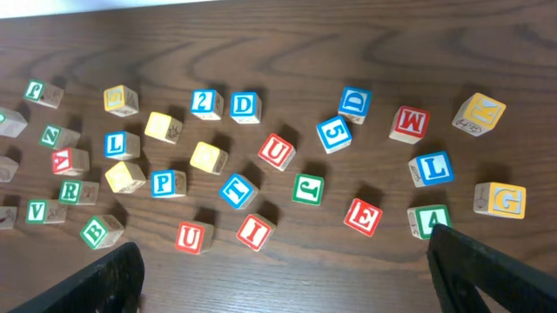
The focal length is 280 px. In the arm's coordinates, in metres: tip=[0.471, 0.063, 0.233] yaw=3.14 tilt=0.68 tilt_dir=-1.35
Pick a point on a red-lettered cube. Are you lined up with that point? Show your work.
Red-lettered cube: at (364, 214)
Going straight down, the gripper lands at: (313, 233)
Offset right in the image ≈ 0.054 m
Offset up in the image ≈ 0.021 m
Image right, in the arm's axes = (cos(yaw), sin(yaw)) = (cos(3.14), sin(3.14)) = (-1.000, 0.002)
Image up, in the arm's axes = (-sin(yaw), cos(yaw)) = (-0.002, -1.000)
Move = offset right × image right + offset up × image up = 0.054 × (-1.000, 0.002) + 0.021 × (-0.002, -1.000) = (-0.054, -0.021) m
Target = tip + move = (0.471, 0.063) + (-0.054, -0.021) = (0.417, 0.042) m
Distance to move = √((-0.054)² + (-0.021)²) = 0.058 m
Lined up (within 0.02 m)? 0.058 ≥ 0.02, so no
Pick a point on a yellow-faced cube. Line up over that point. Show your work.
Yellow-faced cube: at (210, 157)
Going straight down, the gripper lands at: (313, 233)
Offset right in the image ≈ -0.115 m
Offset up in the image ≈ 0.086 m
Image right, in the arm's axes = (cos(yaw), sin(yaw)) = (cos(3.14), sin(3.14)) = (-1.000, 0.002)
Image up, in the arm's axes = (-sin(yaw), cos(yaw)) = (-0.002, -1.000)
Move = offset right × image right + offset up × image up = -0.115 × (-1.000, 0.002) + 0.086 × (-0.002, -1.000) = (0.115, -0.086) m
Target = tip + move = (0.471, 0.063) + (0.115, -0.086) = (0.586, -0.023) m
Distance to move = √(0.115² + (-0.086)²) = 0.144 m
Lined up before moving (within 0.02 m)? 0.144 ≥ 0.02, so no
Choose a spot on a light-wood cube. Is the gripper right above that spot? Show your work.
Light-wood cube: at (124, 176)
Going straight down, the gripper lands at: (313, 233)
Offset right in the image ≈ -0.228 m
Offset up in the image ≈ 0.066 m
Image right, in the arm's axes = (cos(yaw), sin(yaw)) = (cos(3.14), sin(3.14)) = (-1.000, 0.002)
Image up, in the arm's axes = (-sin(yaw), cos(yaw)) = (-0.002, -1.000)
Move = offset right × image right + offset up × image up = -0.228 × (-1.000, 0.002) + 0.066 × (-0.002, -1.000) = (0.228, -0.066) m
Target = tip + move = (0.471, 0.063) + (0.228, -0.066) = (0.699, -0.003) m
Distance to move = √(0.228² + (-0.066)²) = 0.237 m
Lined up (within 0.02 m)? 0.237 ≥ 0.02, so no
